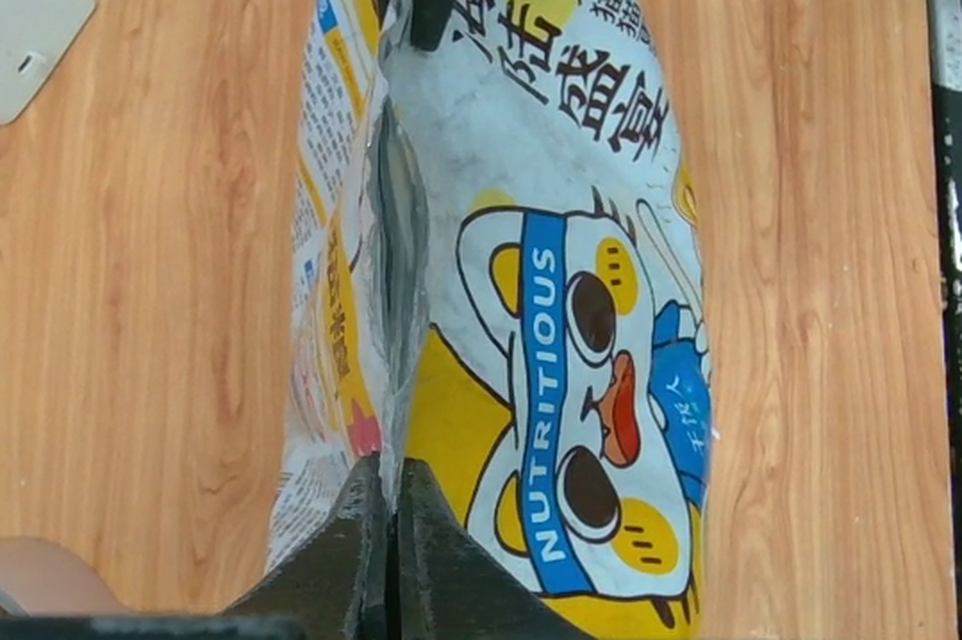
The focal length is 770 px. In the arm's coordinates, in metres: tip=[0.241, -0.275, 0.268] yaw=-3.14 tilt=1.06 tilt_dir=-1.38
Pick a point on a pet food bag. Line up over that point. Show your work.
Pet food bag: at (500, 337)
Where the gripper would land: (553, 487)
Offset right in the image ~ 0.015 m (measured in the arm's xy plane; from this camera angle, the point appears left of the landing spot)
Offset up in the image ~ 0.033 m
Image right, in the arm's axes = (cos(yaw), sin(yaw)) = (cos(-3.14), sin(-3.14)) = (-1.000, -0.002)
Image up, in the arm's axes = (-sin(yaw), cos(yaw)) = (0.002, -1.000)
Move = offset right * image right + offset up * image up = 0.015 * (-1.000, -0.002) + 0.033 * (0.002, -1.000) = (-0.015, -0.033) m
Goal = tip + move = (0.241, -0.275) + (-0.015, -0.033) = (0.226, -0.308) m
Distance to move = sqrt((-0.015)**2 + (-0.033)**2) = 0.036 m
Lined up before the move (within 0.02 m)? 0.036 >= 0.02, so no
